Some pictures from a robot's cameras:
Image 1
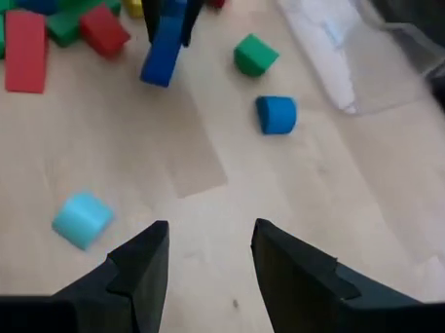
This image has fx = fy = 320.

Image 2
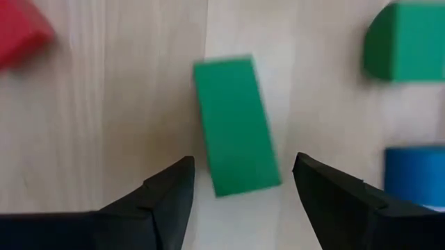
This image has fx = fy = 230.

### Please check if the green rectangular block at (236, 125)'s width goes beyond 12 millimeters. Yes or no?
yes

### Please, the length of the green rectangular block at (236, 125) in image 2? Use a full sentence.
Along its longest axis, the green rectangular block at (236, 125) in image 2 measures 63 millimeters.

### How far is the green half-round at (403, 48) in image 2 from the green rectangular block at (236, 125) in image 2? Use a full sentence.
Going straight from the green half-round at (403, 48) in image 2 to the green rectangular block at (236, 125) in image 2 covers 87 millimeters.

